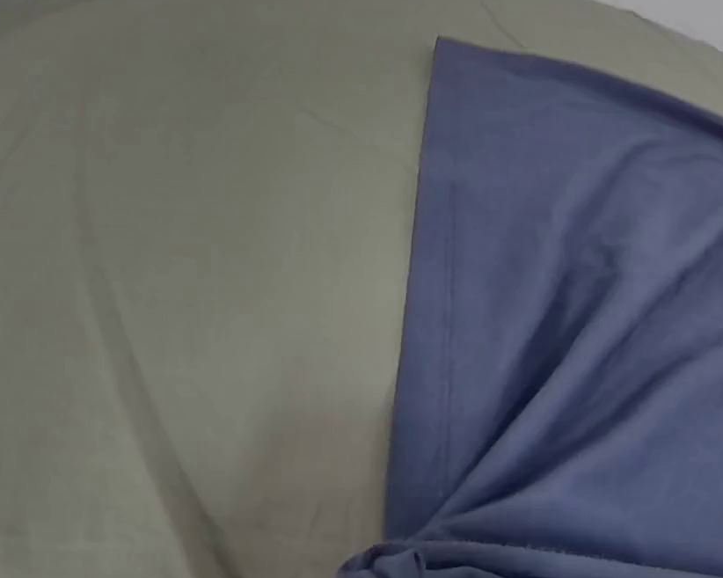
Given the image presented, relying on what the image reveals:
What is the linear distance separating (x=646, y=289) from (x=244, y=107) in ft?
0.864

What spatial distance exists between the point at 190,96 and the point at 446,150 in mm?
182

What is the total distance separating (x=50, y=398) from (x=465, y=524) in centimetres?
16.4

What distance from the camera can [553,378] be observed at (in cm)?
18.0

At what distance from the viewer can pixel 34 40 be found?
0.450 metres

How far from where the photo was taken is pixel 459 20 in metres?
0.507

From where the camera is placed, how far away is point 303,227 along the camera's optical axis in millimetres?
238

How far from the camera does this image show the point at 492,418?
0.173 m

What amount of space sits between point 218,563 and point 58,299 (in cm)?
14.0

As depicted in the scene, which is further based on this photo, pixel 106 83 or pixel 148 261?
pixel 106 83

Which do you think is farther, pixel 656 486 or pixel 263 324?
pixel 263 324

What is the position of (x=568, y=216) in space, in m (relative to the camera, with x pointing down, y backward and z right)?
(-0.042, -0.254, 0.110)

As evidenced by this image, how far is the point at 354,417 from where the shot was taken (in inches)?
6.86

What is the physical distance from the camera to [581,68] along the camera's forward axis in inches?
15.42

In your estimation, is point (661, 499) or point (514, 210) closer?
point (661, 499)

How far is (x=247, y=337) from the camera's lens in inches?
7.62

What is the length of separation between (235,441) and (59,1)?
2.450 feet

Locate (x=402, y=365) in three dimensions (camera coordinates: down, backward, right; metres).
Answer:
(0.029, -0.188, 0.016)

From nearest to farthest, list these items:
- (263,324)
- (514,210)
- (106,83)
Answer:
(263,324), (514,210), (106,83)

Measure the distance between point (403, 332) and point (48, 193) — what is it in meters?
0.217

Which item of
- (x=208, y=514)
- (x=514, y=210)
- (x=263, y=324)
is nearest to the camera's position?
(x=208, y=514)

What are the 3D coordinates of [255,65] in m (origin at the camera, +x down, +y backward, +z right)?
(-0.177, -0.369, -0.083)

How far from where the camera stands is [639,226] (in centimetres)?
25.3
